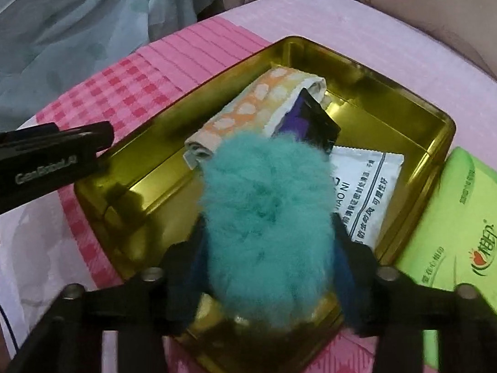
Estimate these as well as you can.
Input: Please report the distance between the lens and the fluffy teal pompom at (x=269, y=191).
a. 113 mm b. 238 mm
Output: a
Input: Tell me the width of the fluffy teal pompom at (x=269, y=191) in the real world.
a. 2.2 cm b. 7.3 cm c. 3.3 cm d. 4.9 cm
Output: d
